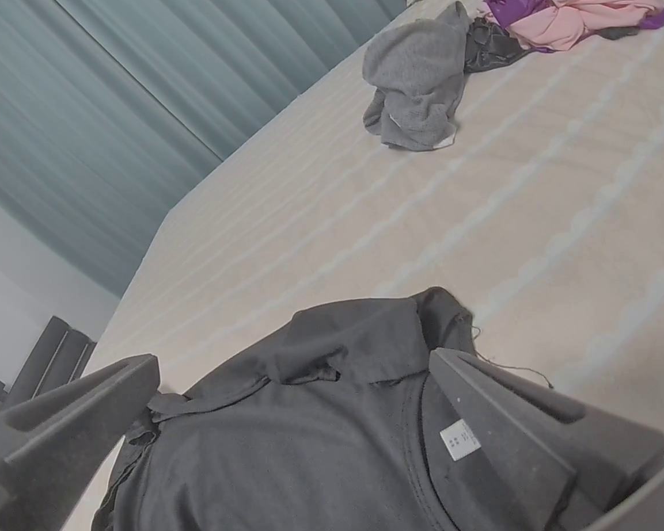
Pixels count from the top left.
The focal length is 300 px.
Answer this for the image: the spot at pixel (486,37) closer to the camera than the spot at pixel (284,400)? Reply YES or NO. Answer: NO
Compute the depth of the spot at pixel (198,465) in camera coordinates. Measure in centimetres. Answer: 28.0 cm
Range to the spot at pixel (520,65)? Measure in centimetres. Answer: 32.7 cm
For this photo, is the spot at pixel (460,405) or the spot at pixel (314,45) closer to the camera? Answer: the spot at pixel (460,405)
